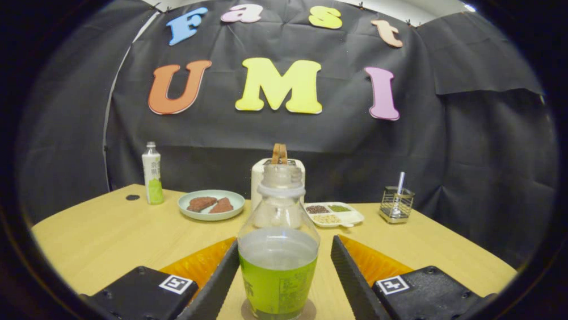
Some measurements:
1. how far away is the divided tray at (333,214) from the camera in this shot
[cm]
47.7
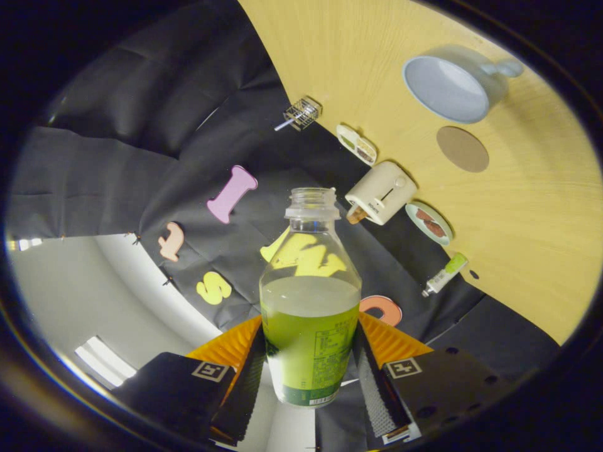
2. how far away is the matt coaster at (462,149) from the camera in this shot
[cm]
26.2
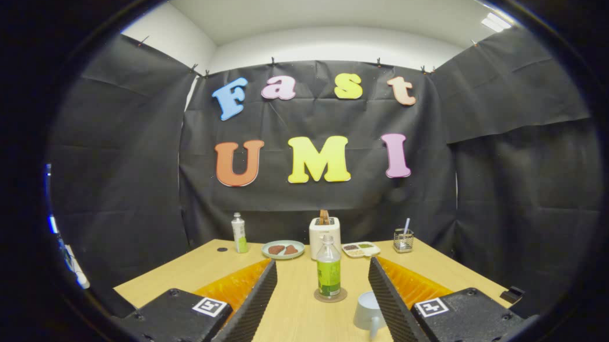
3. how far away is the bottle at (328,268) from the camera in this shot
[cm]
40.3
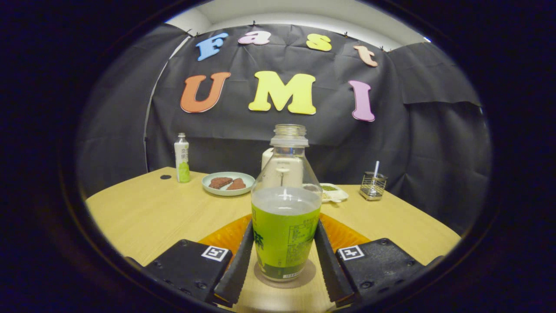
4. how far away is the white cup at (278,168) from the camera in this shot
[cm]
10.5
